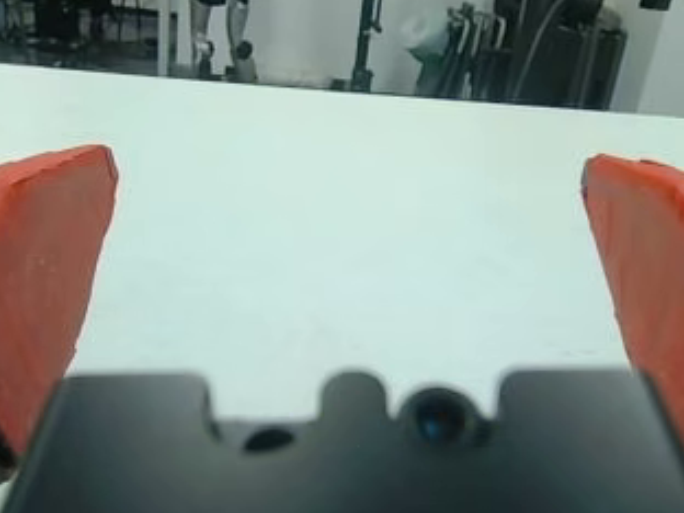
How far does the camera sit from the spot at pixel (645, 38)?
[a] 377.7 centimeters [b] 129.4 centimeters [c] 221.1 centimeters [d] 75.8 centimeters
[c] 221.1 centimeters
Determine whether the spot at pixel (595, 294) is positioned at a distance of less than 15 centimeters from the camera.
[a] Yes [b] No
[b] No
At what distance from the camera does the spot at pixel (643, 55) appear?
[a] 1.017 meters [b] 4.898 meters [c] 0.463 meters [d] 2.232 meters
[d] 2.232 meters
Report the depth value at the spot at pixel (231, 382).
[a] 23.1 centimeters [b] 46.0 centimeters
[a] 23.1 centimeters
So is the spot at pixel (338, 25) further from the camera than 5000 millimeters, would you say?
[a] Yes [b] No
[b] No
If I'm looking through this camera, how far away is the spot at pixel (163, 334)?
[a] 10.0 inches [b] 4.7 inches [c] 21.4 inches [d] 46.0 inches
[a] 10.0 inches
